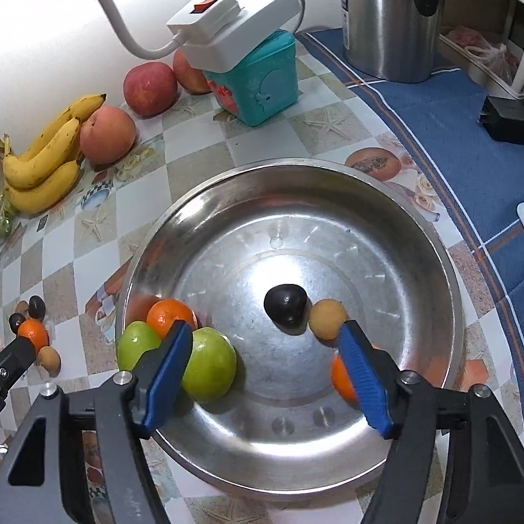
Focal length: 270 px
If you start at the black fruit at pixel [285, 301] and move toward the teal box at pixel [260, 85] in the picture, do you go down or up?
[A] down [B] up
B
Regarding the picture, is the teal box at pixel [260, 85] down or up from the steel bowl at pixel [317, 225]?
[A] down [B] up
B
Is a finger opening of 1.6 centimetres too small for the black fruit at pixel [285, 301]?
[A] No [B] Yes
B
